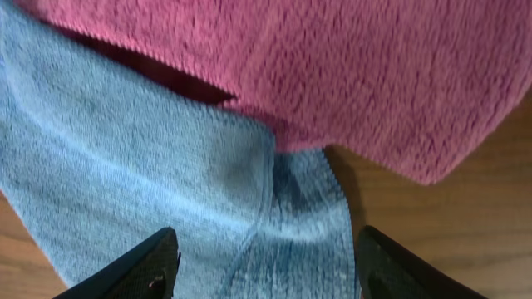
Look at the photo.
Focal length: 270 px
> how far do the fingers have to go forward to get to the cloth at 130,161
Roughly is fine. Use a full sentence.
Along the tool axis, the cloth at 130,161 sits beyond the tool tip by 2 in.
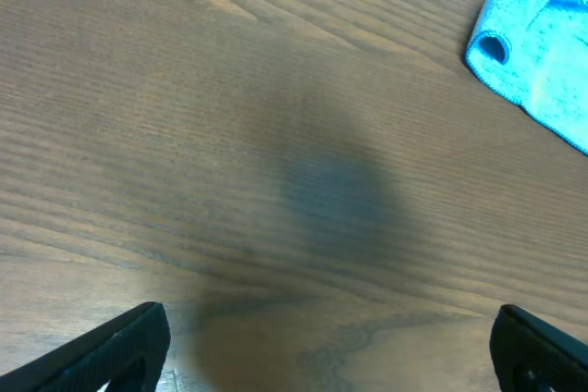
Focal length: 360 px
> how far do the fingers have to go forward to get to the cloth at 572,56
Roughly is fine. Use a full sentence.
Along the tool axis, the cloth at 572,56 sits beyond the tool tip by 11 in.
